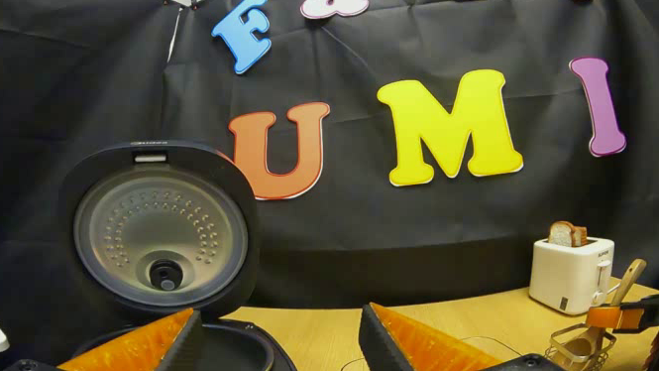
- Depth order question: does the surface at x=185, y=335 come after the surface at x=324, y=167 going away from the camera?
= No
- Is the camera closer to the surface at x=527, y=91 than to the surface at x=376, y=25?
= Yes
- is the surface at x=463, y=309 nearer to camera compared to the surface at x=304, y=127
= Yes
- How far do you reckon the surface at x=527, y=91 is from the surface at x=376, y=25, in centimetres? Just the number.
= 43.7
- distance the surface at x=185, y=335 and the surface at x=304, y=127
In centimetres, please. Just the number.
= 72.3
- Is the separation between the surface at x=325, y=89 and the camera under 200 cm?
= Yes
